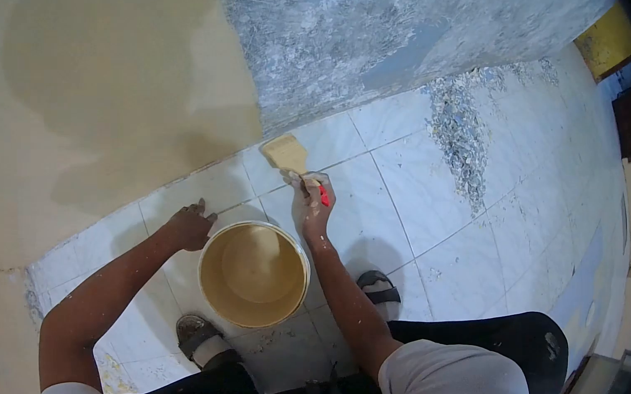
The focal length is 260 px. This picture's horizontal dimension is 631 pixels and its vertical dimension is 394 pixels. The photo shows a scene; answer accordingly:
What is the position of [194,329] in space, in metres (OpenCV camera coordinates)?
(-0.282, 0.324, 0.507)

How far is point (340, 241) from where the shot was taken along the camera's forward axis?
0.60 m

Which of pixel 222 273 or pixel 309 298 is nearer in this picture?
pixel 222 273

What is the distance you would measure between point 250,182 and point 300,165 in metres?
0.14

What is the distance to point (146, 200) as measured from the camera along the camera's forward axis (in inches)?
21.67

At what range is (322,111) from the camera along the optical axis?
0.59 meters

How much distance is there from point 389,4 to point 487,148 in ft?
2.02

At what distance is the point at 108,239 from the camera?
1.713 ft

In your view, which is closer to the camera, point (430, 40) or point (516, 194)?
point (430, 40)

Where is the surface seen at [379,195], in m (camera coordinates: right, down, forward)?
(0.159, -0.003, 0.624)

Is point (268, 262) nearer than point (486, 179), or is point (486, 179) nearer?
point (268, 262)

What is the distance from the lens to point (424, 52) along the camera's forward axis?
46.5 centimetres

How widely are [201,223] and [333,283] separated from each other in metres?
0.28

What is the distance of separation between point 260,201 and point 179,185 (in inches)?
8.36

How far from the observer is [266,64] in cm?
32.6

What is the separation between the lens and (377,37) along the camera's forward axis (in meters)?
0.36

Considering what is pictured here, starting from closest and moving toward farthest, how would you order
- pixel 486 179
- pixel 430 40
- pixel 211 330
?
pixel 430 40 < pixel 211 330 < pixel 486 179

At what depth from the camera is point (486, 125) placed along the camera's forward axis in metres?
0.70

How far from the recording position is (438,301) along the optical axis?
0.60 meters

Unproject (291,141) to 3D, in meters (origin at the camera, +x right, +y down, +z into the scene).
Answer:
(-0.053, -0.126, 0.563)

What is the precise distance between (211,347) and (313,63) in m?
0.65

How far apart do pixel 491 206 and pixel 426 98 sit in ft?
1.25

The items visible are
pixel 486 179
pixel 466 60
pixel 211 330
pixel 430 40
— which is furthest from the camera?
pixel 486 179
